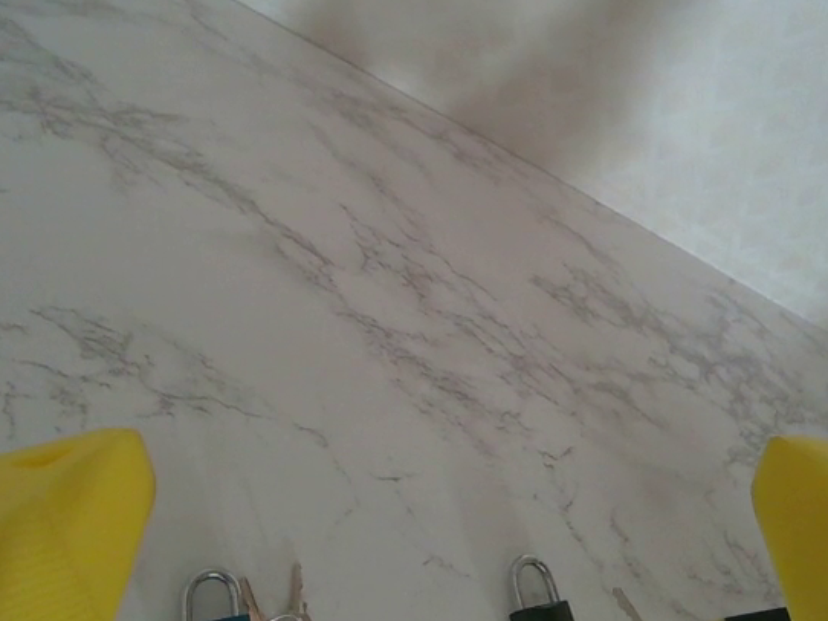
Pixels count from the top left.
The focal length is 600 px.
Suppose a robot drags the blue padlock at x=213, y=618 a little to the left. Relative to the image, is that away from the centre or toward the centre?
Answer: away from the centre
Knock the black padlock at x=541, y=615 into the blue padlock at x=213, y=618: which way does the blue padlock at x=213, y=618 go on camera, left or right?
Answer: left
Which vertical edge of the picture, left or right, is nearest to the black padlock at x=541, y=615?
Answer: right
